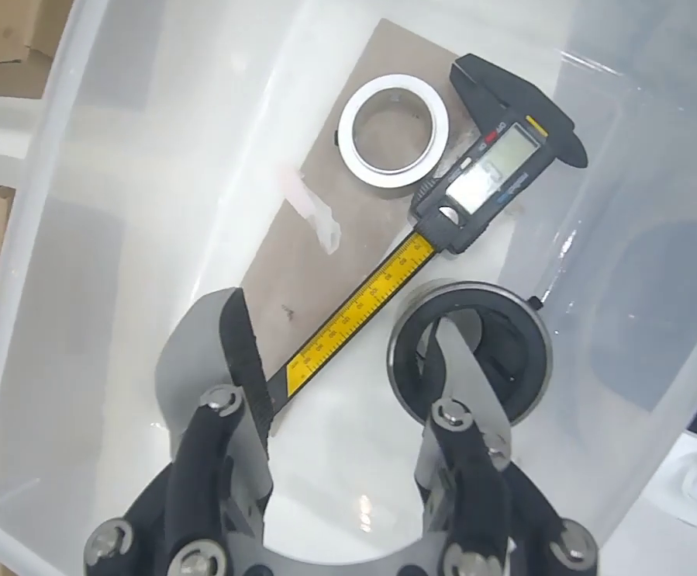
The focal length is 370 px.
A straight line from the caliper @ [492, 171] to the brown sheet @ [287, 269] would be 4.3 inches long.
From where the picture was taken, the caliper @ [492, 171] is about 6.6 inches away.
The camera sees the brown sheet @ [287, 269] at a depth of 7.9 inches.
Of pixel [351, 545] and pixel [671, 345], the more remote from the camera is pixel [351, 545].
